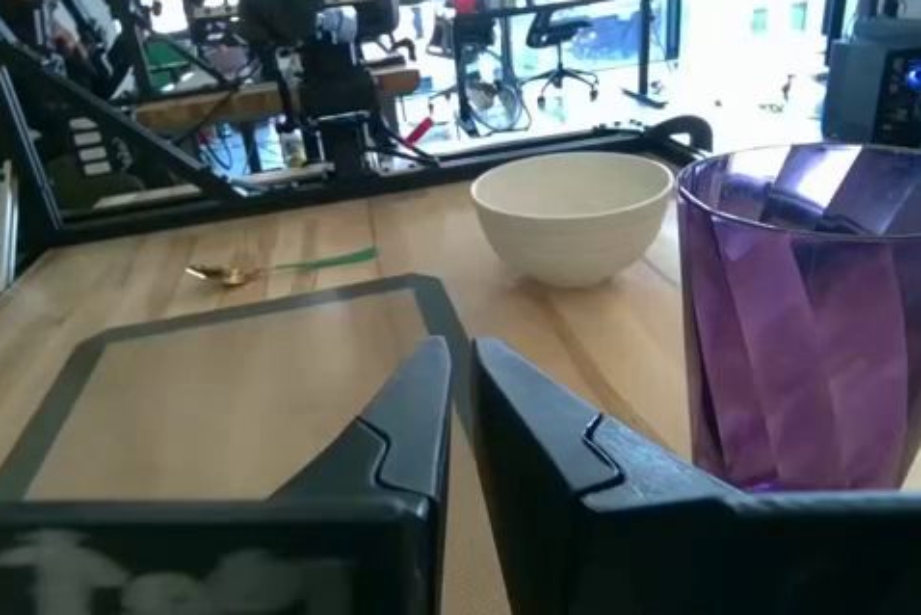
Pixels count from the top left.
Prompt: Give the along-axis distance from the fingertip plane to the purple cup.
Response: approximately 5.9 cm

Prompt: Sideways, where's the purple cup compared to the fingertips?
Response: 10.1 cm right

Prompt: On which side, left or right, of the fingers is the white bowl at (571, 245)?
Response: right

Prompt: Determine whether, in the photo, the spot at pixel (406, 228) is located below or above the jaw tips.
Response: above

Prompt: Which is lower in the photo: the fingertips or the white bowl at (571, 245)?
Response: the fingertips

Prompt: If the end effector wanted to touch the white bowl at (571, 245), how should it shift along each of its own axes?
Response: 10.1 cm right, 8.7 cm down, 32.3 cm forward

